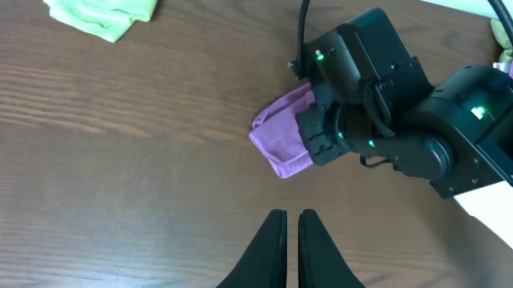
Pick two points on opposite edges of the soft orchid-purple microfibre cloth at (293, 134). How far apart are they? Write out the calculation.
Real span ≈ 10.8 cm
Edge pixels: (274, 102), (311, 163)
Span in pixels = √((311 - 274)² + (163 - 102)²) = 71 px
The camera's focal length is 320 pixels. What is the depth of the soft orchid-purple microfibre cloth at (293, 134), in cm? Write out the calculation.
Distance from the camera = focal length · real span / span in pixels = 320 · 10.8 / 71 = 48.7 cm
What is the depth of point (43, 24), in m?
0.45
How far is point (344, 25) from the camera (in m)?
0.24
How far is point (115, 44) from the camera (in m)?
0.47
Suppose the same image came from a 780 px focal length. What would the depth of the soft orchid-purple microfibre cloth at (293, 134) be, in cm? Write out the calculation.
Distance from the camera = focal length · real span / span in pixels = 780 · 10.8 / 71 = 118.6 cm
